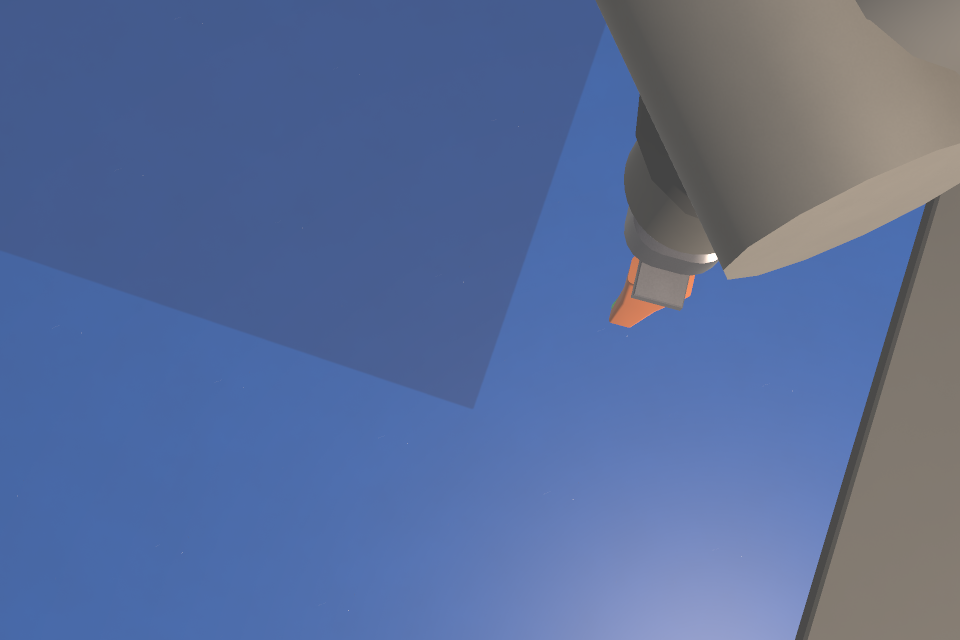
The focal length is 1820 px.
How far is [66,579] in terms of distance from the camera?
1566 millimetres

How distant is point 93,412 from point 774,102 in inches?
44.46

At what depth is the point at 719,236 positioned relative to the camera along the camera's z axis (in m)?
0.59

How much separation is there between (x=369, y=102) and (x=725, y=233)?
1.09 meters

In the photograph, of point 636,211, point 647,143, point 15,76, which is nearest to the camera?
point 647,143

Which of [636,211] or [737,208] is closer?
[737,208]

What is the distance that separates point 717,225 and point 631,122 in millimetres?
1072

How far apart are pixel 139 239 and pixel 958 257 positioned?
0.86 m

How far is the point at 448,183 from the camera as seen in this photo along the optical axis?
163.8 cm

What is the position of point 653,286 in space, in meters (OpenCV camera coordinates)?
(0.073, -0.014, 0.766)

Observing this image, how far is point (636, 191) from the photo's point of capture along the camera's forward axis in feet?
2.38

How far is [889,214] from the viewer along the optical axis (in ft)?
2.08

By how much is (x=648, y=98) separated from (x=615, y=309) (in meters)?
0.24

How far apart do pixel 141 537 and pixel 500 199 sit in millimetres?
435

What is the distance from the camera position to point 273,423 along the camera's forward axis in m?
1.59

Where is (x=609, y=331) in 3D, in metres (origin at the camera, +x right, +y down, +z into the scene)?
(0.115, 0.010, 1.610)

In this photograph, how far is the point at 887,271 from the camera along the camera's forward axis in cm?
162.1

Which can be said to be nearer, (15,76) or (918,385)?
(918,385)

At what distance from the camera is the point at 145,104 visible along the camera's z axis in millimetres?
1653

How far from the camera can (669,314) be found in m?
1.61

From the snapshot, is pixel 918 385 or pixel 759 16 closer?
pixel 759 16

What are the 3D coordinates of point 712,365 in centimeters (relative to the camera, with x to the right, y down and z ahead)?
(20.5, 4.0, 160.4)

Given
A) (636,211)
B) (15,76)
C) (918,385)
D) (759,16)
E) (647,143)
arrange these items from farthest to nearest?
(15,76), (918,385), (636,211), (647,143), (759,16)
